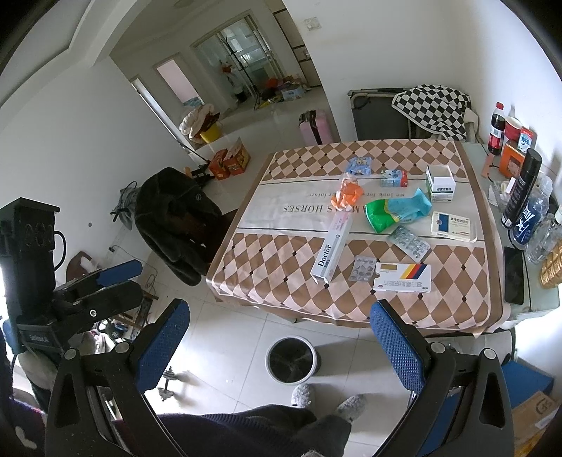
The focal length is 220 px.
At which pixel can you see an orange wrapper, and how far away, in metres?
[346, 192], 0.603 metres

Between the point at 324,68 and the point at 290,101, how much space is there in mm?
2354

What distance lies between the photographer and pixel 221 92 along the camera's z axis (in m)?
3.54

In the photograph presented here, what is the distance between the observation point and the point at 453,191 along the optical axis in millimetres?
449

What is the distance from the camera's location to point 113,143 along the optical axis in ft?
5.37

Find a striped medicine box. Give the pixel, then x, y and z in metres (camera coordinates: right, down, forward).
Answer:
[402, 278], at (0.285, 0.091, 0.442)

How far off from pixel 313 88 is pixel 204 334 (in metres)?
3.85

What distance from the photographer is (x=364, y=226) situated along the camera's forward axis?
567 mm

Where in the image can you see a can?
(522, 190)

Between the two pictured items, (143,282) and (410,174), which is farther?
(143,282)

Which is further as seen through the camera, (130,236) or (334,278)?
(130,236)

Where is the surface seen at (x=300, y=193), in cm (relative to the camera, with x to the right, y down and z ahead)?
(7.6, -16.1, 76.3)

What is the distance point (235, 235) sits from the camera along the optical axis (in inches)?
30.84

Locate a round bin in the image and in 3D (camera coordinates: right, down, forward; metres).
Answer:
(293, 360), at (0.076, 0.639, 1.016)

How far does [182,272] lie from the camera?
1.18 metres

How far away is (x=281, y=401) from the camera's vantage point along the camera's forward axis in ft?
3.33

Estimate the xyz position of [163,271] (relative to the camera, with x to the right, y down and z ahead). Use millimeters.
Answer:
(-1252, 359, 2114)

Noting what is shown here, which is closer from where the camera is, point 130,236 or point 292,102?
point 130,236

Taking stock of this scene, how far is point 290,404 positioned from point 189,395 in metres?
0.81

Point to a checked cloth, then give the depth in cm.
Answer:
[274,267], 63.8 cm

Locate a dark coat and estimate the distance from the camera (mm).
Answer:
(176, 218), 1102 mm

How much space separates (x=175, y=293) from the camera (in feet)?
6.11

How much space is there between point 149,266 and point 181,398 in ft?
5.29
